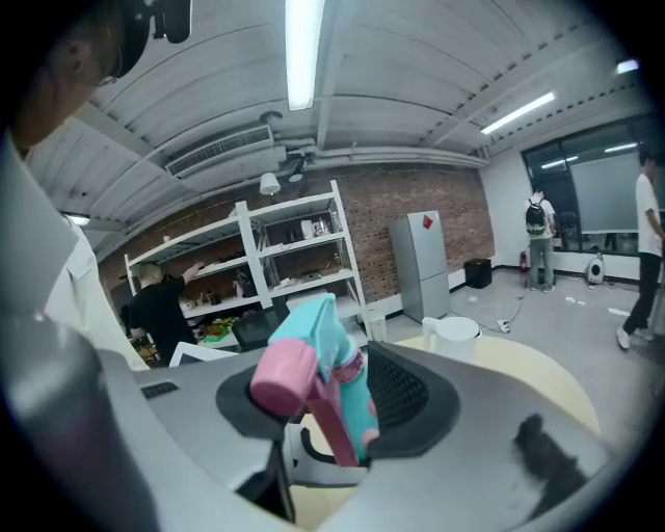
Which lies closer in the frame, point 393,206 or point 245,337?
point 245,337

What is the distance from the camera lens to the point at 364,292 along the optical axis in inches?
97.73

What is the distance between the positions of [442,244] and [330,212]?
1.63 metres

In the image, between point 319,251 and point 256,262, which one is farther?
point 319,251

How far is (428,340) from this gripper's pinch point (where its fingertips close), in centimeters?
60.2

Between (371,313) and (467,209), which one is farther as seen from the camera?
(467,209)

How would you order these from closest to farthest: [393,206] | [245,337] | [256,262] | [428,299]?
[245,337] < [256,262] < [428,299] < [393,206]

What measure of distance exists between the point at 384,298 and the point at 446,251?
158.7 cm

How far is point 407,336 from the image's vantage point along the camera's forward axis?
6.465 feet

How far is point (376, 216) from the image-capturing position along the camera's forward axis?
7.979ft

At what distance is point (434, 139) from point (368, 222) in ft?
6.43

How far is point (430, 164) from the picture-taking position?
2559 mm

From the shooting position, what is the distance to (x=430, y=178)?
2572mm

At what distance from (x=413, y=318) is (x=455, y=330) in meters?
2.21

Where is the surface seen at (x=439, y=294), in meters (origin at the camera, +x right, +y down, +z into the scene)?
(1.465, 0.411, 2.010)

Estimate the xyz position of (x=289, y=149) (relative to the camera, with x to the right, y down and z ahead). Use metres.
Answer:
(-0.611, -1.502, 1.696)

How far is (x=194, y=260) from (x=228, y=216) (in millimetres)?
845

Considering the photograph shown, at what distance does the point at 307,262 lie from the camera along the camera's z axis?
7.334ft

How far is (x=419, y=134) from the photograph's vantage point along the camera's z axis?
6.867ft

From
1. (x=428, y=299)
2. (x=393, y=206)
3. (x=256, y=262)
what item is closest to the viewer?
(x=256, y=262)

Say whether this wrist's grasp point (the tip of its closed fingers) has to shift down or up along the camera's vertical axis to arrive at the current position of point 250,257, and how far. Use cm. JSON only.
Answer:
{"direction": "up", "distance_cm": 14.4}

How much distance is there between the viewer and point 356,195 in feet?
7.71

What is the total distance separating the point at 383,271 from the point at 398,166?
1910mm

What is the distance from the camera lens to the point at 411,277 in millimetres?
2104

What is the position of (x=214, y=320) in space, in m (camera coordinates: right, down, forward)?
(-1.791, 0.798, 1.887)

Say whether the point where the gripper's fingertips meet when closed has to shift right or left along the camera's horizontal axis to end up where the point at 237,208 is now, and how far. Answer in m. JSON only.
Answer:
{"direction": "left", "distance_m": 1.033}

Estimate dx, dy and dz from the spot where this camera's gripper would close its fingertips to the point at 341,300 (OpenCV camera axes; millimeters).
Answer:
(67, 437, 2071)
